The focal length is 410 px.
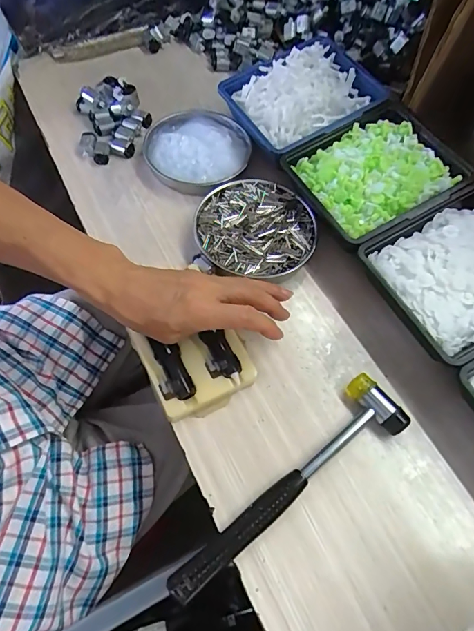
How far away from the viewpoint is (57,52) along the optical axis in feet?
2.033

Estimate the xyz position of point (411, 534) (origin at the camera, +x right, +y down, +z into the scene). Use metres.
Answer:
(0.144, 0.181, 0.340)

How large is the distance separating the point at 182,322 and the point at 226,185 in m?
0.221

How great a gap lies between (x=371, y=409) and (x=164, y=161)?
37.5 cm

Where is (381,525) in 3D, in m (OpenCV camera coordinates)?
(0.120, 0.175, 0.342)

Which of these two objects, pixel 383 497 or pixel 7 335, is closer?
pixel 383 497

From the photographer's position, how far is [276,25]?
2.085 feet

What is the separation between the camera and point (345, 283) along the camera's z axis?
0.466 metres

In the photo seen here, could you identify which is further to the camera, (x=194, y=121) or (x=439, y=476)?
(x=194, y=121)

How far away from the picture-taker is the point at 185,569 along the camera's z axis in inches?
12.13

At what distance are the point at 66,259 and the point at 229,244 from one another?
0.568 ft

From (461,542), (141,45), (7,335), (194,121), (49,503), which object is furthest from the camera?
(141,45)

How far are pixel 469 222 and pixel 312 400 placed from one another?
243mm

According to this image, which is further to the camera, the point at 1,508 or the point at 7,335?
the point at 7,335

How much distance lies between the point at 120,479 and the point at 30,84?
1.792 feet

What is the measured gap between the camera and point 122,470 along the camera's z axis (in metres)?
0.432

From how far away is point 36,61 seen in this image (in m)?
0.612

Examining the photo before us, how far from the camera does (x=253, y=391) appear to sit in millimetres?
394

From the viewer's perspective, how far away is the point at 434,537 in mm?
341

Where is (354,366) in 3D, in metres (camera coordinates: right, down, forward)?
(0.118, 0.051, 0.410)

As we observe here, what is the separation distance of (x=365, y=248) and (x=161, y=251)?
0.221 meters

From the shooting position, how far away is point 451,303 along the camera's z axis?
0.381 m

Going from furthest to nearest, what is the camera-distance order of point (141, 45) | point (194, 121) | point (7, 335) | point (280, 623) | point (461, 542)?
1. point (141, 45)
2. point (194, 121)
3. point (7, 335)
4. point (461, 542)
5. point (280, 623)
